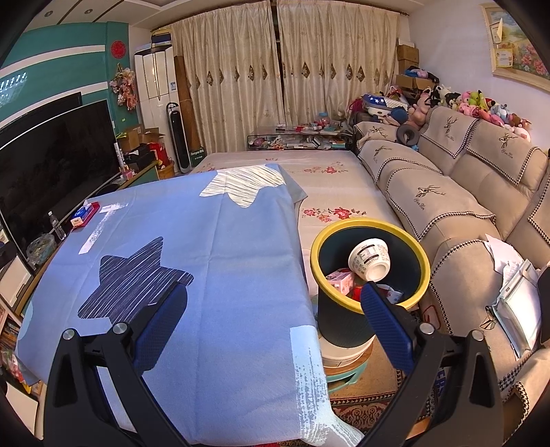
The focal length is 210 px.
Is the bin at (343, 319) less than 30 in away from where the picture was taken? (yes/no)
Yes
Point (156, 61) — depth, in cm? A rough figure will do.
Approximately 169 cm
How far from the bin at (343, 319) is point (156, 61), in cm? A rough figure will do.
Approximately 298 cm
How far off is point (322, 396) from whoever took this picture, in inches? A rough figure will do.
Approximately 6 in
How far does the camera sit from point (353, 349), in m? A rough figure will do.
Approximately 0.43 m
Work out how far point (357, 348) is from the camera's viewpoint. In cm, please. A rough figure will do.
Approximately 43 cm
